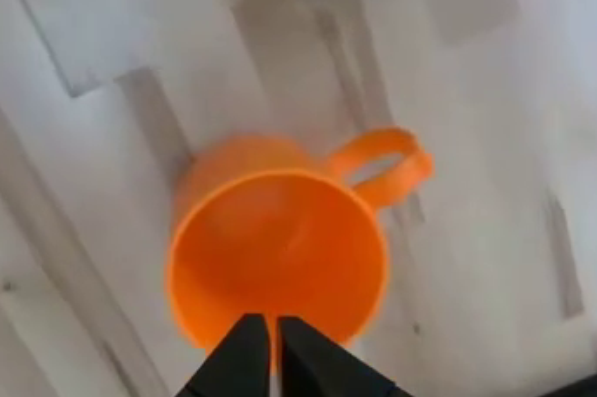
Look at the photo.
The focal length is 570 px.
Q1. State the distance between the gripper fingertips and the mug at pixel (x=275, y=262). Answer in cm. No need to be exact.
A1. 19cm

